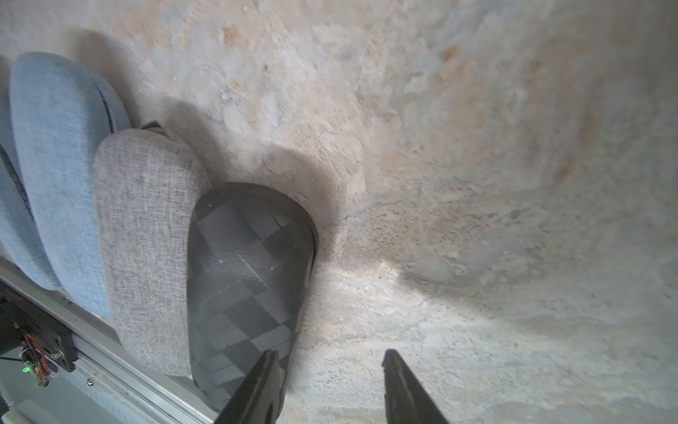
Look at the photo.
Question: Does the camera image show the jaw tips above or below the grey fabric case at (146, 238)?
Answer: below

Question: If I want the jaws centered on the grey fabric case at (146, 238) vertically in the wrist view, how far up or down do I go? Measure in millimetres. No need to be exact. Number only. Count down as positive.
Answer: -26

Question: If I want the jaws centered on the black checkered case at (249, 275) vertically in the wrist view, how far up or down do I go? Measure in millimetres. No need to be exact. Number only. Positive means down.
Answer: -21

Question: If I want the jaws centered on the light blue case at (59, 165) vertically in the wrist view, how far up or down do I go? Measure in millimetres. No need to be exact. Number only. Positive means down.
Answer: -55

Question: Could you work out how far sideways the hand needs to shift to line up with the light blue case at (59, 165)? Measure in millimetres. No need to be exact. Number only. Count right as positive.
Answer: -154

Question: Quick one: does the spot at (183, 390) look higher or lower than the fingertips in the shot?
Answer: lower

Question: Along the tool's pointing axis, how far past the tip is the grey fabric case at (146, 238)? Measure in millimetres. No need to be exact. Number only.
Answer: 43

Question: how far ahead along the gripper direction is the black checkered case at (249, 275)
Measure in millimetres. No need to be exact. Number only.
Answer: 21

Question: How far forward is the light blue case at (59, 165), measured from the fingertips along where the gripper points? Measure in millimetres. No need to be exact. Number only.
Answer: 70

